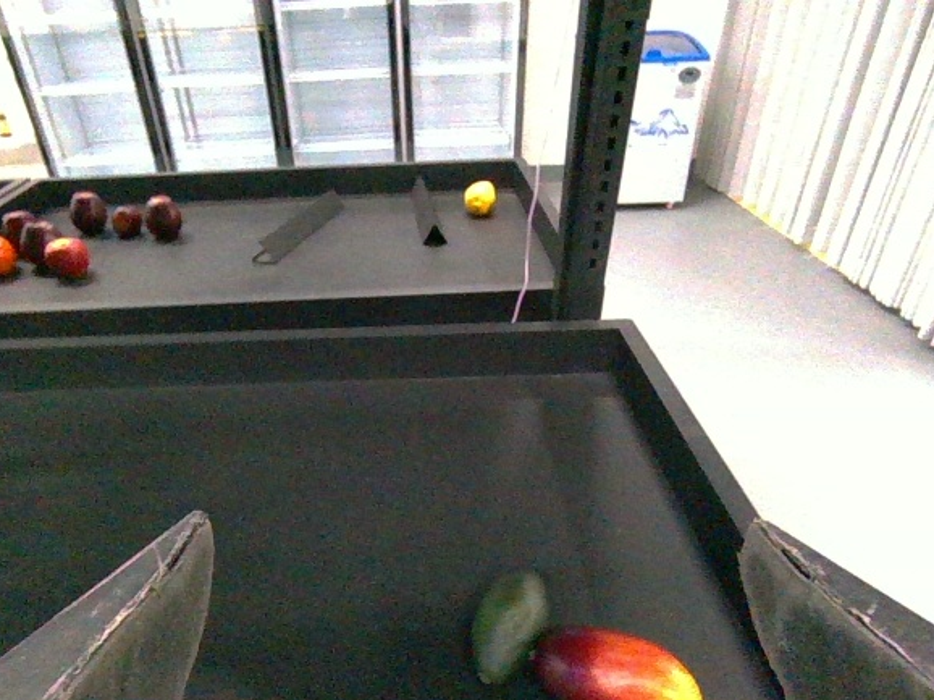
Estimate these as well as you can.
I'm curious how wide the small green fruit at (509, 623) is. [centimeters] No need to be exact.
5 centimeters
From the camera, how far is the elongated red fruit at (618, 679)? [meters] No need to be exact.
0.46 meters
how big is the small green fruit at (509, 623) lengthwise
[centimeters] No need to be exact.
9 centimeters
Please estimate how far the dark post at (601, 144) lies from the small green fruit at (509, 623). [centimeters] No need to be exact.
56 centimeters
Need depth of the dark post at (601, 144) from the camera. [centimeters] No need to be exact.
76 centimeters
